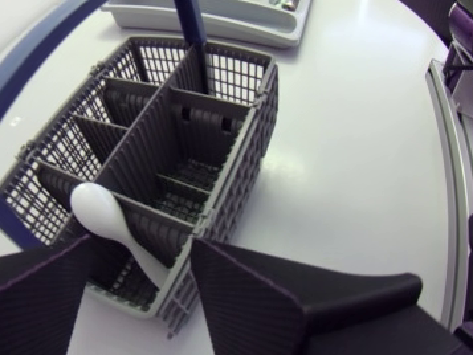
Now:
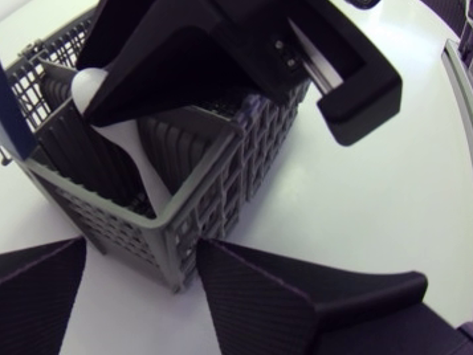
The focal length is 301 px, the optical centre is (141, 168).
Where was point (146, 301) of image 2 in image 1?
[140, 351]
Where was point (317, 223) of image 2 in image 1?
hidden
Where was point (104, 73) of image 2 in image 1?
[86, 208]
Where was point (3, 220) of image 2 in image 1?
hidden
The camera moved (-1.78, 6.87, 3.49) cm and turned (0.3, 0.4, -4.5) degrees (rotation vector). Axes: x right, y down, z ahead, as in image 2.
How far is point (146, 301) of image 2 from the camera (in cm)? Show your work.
Same point in image 1: (140, 351)
Lens distortion: too large to triangulate
Estimated depth ≈ 18.7 cm
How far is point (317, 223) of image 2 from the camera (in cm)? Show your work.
Same point in image 1: hidden, so can't triangulate
Estimated depth ≈ 19.2 cm
